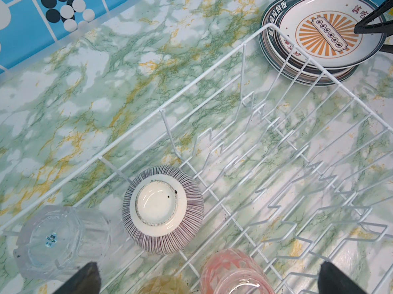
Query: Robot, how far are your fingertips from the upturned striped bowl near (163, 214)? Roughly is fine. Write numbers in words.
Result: seventeen centimetres
